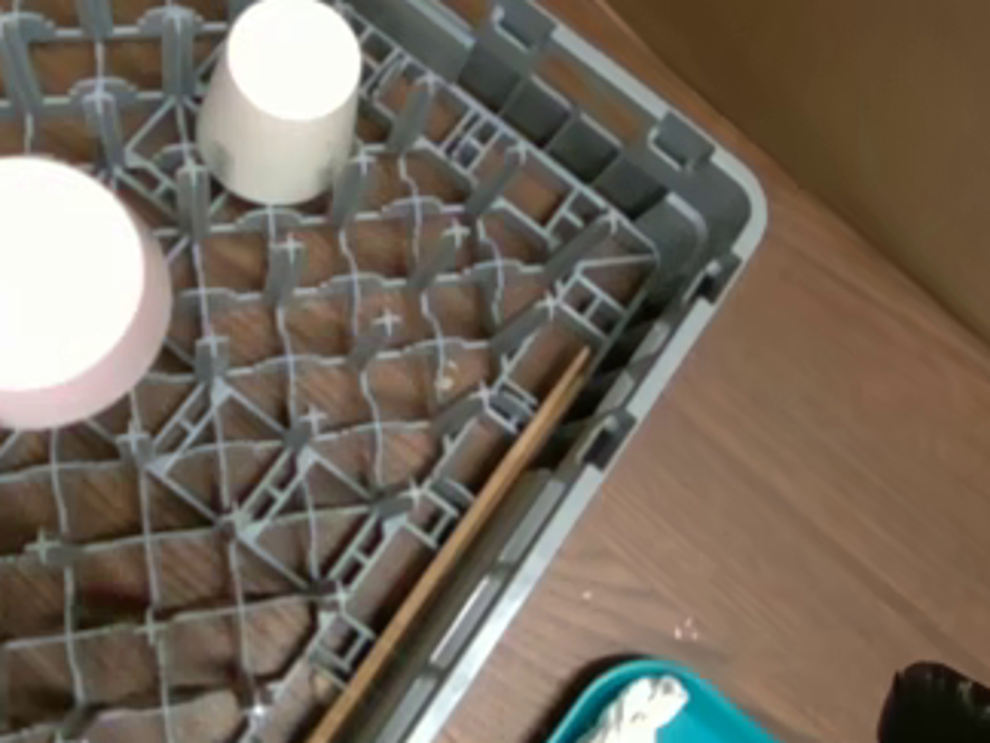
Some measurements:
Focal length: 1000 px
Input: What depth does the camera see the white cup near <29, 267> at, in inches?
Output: Roughly 15.8 in.
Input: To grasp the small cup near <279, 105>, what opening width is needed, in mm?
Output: Roughly 64 mm.
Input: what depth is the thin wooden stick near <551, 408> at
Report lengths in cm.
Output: The depth is 50.8 cm.
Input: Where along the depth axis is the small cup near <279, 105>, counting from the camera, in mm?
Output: Somewhere near 417 mm.
